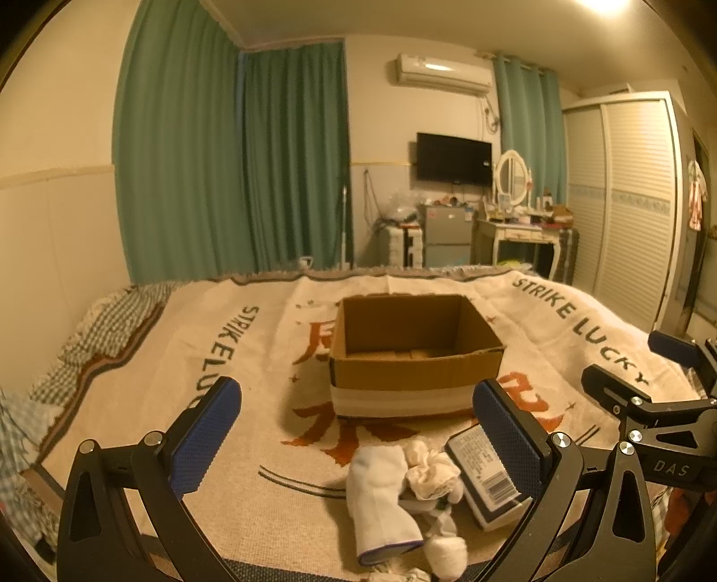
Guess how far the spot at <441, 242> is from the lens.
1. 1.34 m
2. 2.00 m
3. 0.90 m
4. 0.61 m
2. 2.00 m
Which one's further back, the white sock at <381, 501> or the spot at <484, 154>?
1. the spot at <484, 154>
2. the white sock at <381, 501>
1. the spot at <484, 154>
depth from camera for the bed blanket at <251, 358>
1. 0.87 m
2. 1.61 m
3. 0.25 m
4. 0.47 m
4. 0.47 m
